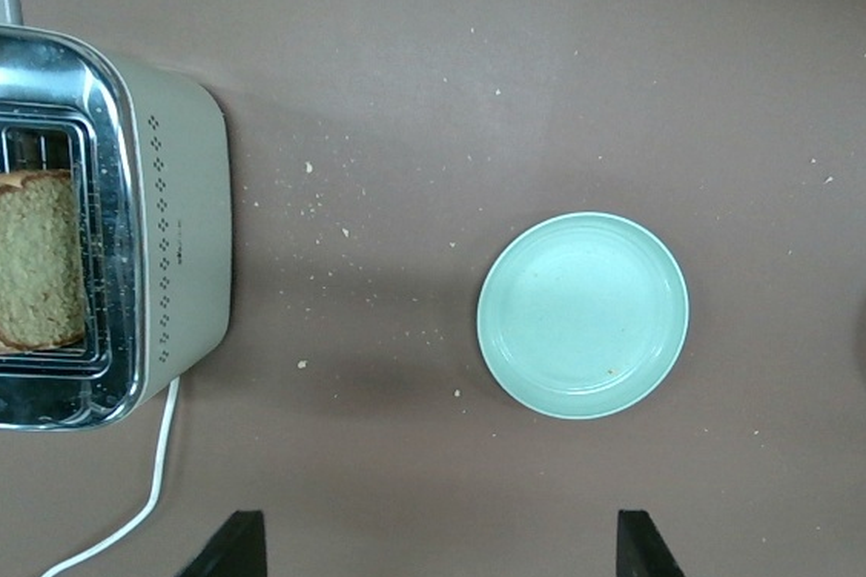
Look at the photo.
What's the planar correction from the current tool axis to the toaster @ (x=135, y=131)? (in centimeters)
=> Move the gripper 20.0 centimeters to the left and 14.6 centimeters up.
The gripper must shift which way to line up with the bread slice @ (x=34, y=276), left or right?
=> Left for the bread slice @ (x=34, y=276).
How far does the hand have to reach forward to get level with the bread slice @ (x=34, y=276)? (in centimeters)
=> 18.8 centimeters from the fingertips.
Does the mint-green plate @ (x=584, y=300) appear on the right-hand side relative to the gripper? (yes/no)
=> Yes.
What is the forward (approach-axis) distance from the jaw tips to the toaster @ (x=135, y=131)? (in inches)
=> Close to 8.2 inches.
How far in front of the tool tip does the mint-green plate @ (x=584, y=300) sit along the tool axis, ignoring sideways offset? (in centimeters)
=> Still 40.3 centimeters.
